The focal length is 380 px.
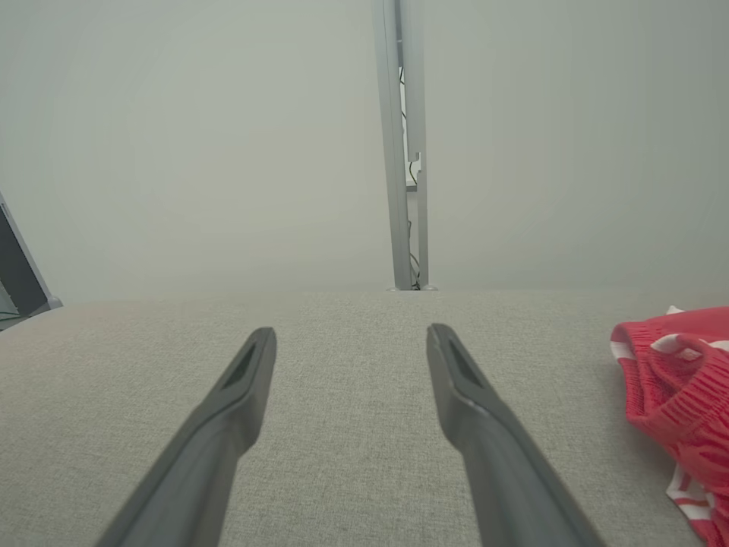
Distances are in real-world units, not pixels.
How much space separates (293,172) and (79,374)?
0.453 m

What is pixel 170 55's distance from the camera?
601mm

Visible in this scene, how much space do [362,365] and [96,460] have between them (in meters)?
0.211

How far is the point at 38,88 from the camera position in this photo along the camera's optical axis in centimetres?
65.5

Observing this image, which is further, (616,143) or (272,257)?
(272,257)

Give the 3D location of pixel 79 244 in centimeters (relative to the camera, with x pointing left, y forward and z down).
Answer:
(66.6, 82.4, -6.8)

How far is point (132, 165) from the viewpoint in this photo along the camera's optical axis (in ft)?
2.331

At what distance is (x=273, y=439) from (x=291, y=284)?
553mm

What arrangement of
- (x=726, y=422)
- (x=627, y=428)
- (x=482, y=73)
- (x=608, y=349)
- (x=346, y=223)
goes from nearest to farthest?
(x=726, y=422)
(x=627, y=428)
(x=608, y=349)
(x=482, y=73)
(x=346, y=223)

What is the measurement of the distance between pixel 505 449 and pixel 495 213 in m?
0.617

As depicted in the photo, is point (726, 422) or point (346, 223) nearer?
point (726, 422)

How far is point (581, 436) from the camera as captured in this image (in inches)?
8.99

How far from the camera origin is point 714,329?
24.8 cm

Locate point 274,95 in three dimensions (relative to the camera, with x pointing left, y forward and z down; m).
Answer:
(0.152, 0.614, -0.299)

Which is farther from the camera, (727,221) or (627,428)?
(727,221)

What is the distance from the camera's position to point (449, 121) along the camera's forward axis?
22.99 inches

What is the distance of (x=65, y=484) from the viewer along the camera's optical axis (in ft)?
0.799

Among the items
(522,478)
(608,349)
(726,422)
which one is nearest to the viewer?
(522,478)

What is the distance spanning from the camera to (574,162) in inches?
22.94

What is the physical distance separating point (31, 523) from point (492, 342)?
14.07 inches

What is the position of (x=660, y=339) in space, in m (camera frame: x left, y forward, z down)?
(-0.182, 0.235, 0.041)

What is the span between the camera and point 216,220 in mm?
745

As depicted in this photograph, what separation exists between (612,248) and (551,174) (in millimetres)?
170
